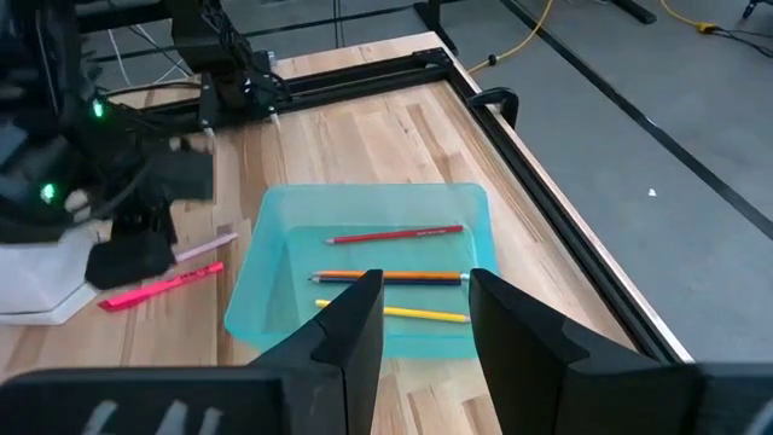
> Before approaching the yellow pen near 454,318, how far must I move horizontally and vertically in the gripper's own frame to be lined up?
right: 52 millimeters; down: 189 millimeters
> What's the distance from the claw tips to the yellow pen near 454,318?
323 millimeters
